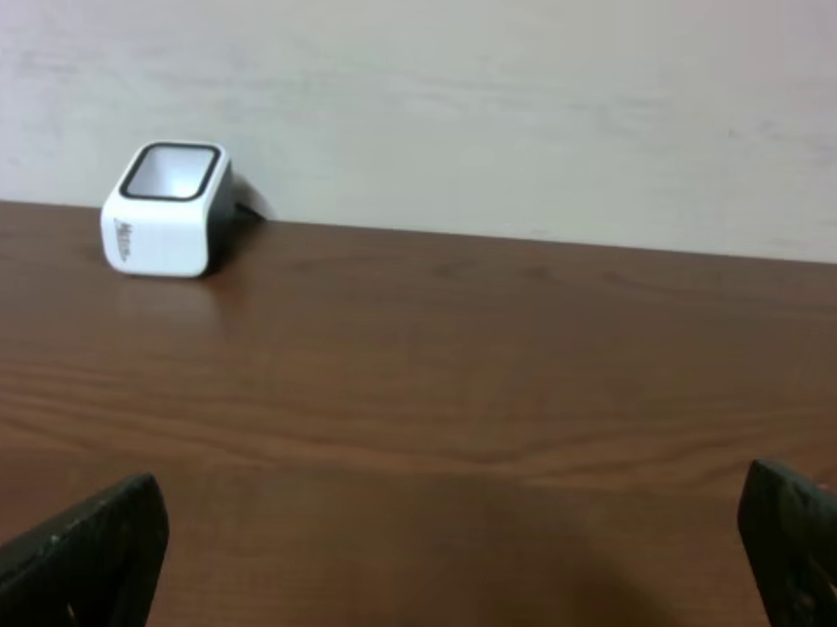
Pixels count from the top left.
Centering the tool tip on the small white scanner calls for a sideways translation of 22.6 cm to the left.
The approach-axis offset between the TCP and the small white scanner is 37.3 cm.
